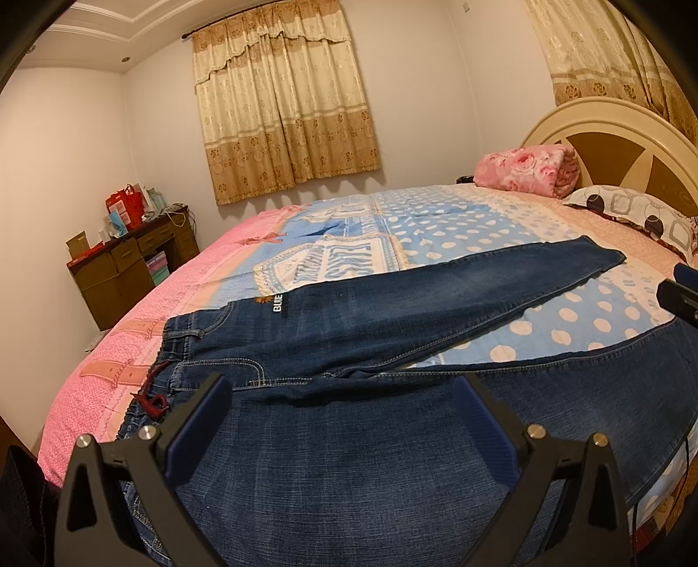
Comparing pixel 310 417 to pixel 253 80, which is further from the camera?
pixel 253 80

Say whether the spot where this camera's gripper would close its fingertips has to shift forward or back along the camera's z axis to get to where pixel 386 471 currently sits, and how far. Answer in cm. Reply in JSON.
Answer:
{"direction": "forward", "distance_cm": 4.6}

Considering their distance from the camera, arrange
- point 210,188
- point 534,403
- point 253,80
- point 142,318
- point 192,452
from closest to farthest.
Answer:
point 192,452 < point 534,403 < point 142,318 < point 253,80 < point 210,188

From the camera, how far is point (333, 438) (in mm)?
214

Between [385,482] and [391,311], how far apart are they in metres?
0.24

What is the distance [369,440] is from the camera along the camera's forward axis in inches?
8.11

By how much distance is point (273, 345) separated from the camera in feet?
1.07

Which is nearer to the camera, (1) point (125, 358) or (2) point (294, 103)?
(1) point (125, 358)

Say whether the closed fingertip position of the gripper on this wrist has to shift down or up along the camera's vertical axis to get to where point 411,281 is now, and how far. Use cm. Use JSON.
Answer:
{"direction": "up", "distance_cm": 6.0}

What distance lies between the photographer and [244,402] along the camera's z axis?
25.9 cm

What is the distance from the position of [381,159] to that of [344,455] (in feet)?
7.63

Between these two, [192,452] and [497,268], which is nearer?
[192,452]

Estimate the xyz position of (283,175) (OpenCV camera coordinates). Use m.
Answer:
(-0.500, -1.039, 2.084)

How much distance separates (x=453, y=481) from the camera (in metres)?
0.15

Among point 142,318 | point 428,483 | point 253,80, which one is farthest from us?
point 253,80

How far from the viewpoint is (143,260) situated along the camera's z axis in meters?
1.55

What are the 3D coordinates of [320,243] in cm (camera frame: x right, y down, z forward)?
(-5.4, -13.9, 68.6)

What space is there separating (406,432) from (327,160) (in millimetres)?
2240

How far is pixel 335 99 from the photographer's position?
178.4cm

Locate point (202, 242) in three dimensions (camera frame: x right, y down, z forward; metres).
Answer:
(-1.411, -0.552, 2.415)

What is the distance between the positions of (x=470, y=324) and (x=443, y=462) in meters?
0.18

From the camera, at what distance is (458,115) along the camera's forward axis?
182.3cm

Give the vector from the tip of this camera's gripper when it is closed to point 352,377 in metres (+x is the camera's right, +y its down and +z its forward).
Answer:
(0.011, 0.045, 0.130)

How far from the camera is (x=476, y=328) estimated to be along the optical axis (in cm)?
29.2

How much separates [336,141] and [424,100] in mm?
892

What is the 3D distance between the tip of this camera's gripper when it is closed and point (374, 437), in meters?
0.12

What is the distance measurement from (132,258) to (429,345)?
1981mm
